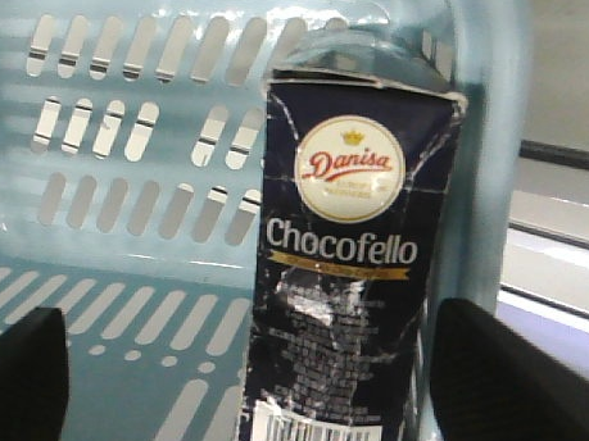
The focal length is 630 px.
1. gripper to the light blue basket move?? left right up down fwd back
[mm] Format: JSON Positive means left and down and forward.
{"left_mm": 96, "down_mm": -13, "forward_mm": 220}
